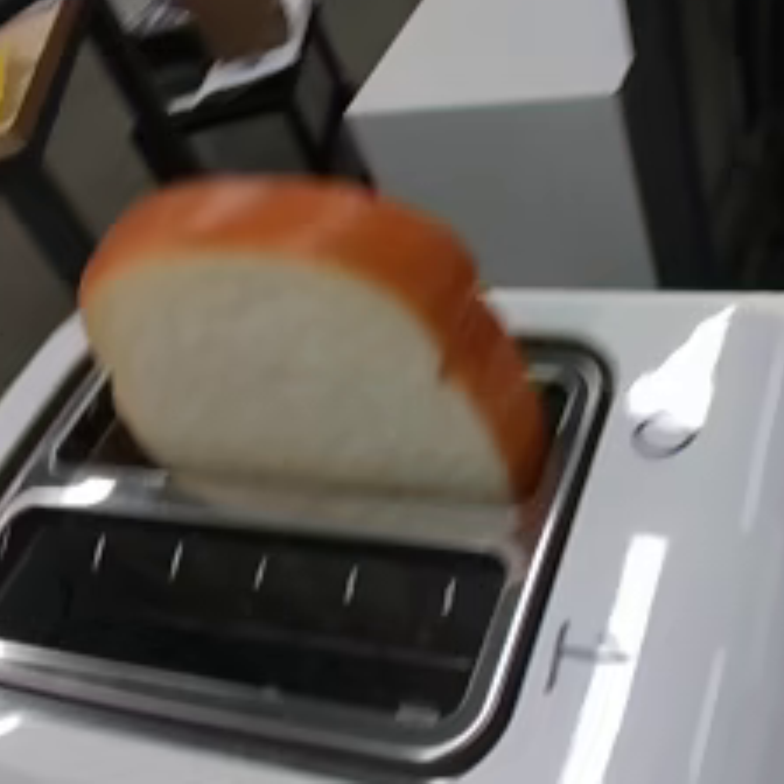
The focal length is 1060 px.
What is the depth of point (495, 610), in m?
0.228
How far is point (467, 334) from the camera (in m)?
0.221
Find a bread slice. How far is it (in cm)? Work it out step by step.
Location: (292, 330)
Opposite edges: (83, 310), (515, 352)
Span in pixels = sqrt((515 - 83)^2 + (352 - 310)^2) = 434 px
Real span ≈ 9.9 cm
Depth = focal length * real span / span in pixels = 1060 * 9.9 / 434 = 24.2 cm
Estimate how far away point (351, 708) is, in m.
0.208
